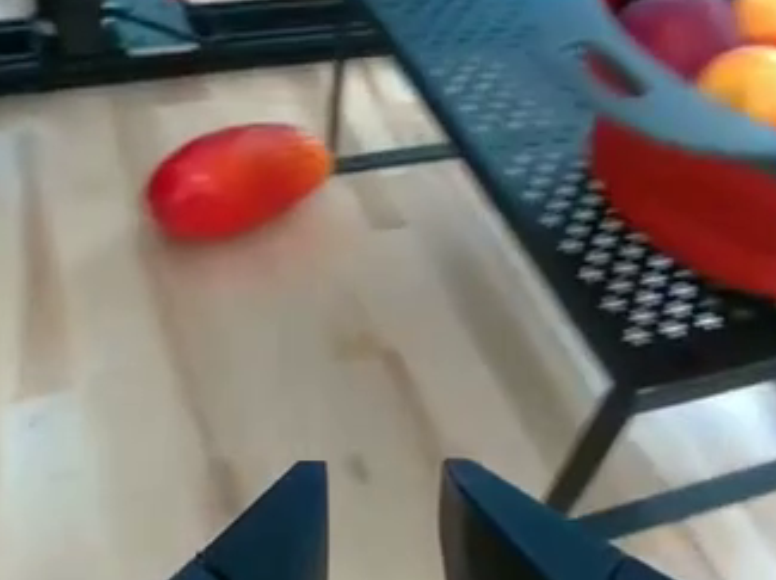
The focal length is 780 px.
Prompt: Nudging the red fruit at [247, 170] so it sits further from the image's vertical centre line means moving it which way, right or left?
Response: Left

Prompt: If an object at the centre and the red fruit at [247, 170] were listed from left to right, would the red fruit at [247, 170] be listed before or after the centre object?
Response: Before

